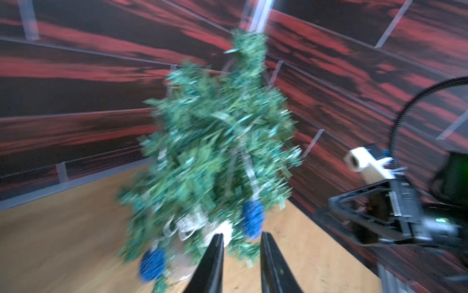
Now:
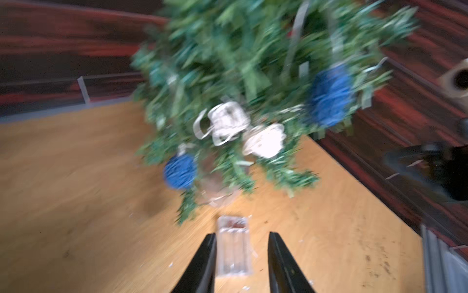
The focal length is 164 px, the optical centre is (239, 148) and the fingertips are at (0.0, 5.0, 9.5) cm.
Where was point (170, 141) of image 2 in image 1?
[145, 238]
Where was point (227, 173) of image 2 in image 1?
[194, 254]
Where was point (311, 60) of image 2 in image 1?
[243, 184]
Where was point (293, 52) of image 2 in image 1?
[231, 174]
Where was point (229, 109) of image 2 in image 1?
[191, 214]
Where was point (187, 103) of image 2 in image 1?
[159, 214]
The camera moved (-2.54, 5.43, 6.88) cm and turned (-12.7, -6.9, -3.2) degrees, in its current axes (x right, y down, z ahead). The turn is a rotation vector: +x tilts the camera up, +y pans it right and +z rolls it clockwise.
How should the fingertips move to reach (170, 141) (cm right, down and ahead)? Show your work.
Same point in image 1: (145, 238)
Lens distortion: small, but non-square pixels can throw off triangulation
Depth by eye ≈ 14.7 cm
Right of the camera = (x - centre x) * depth / focal length = (170 - 239) * 14.7 / 164 = -6.2 cm
Down from the camera = (y - centre y) * depth / focal length = (141 - 148) * 14.7 / 164 = -0.6 cm
Offset = (right, down, depth) - fingertips = (-6.2, -0.6, 14.7) - (0.0, 5.0, 9.5) = (-6.2, -5.6, 5.2) cm
Would the fingertips close on that exact spot? no
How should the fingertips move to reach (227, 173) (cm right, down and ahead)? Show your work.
Same point in image 1: (194, 254)
Lens distortion: small, but non-square pixels can throw off triangulation
Depth by eye ≈ 18.9 cm
Right of the camera ≈ -1.4 cm
Down from the camera ≈ 2.7 cm
Offset = (right, down, depth) - fingertips = (-1.4, 2.7, 18.9) - (0.0, 5.0, 9.5) = (-1.4, -2.3, 9.4) cm
Would the fingertips close on that exact spot? no
